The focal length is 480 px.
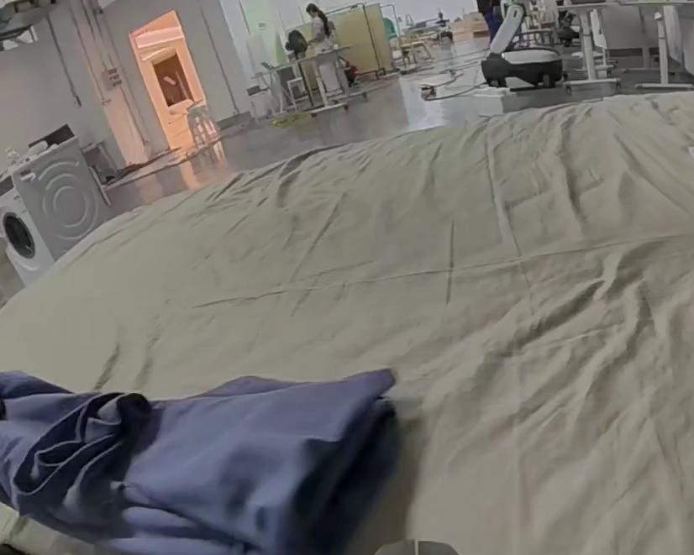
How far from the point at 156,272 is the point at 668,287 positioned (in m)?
0.78

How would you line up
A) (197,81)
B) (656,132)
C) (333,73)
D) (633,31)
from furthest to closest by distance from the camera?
(197,81)
(333,73)
(633,31)
(656,132)

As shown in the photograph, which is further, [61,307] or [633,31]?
[633,31]

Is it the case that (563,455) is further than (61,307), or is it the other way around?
(61,307)

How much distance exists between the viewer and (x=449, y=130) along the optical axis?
105.9 centimetres

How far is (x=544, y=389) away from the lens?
1.036 feet

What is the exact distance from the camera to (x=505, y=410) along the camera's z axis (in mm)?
312

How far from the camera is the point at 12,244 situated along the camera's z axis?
2.72 meters

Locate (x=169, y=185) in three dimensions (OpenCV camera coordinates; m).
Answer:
(-1.997, -1.051, 5.132)

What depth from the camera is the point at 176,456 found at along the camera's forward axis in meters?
0.32

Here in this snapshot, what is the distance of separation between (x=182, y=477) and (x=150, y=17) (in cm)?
851.7

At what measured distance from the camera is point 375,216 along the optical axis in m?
0.71

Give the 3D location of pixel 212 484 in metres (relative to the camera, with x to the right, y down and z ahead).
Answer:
(-0.089, 0.127, 0.276)

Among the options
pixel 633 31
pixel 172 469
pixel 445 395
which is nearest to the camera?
pixel 172 469

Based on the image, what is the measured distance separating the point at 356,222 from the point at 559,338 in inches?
15.76

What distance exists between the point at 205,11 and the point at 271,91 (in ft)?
5.77

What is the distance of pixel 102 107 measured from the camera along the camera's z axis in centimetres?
702.5

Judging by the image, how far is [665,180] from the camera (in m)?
0.55

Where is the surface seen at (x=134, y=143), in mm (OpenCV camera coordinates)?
(-3660, -2333, 7587)

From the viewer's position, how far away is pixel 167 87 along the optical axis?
7.44 metres

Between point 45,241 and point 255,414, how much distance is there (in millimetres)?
2856

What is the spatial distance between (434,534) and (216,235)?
28.80 inches

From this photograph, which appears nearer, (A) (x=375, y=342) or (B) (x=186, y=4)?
(A) (x=375, y=342)
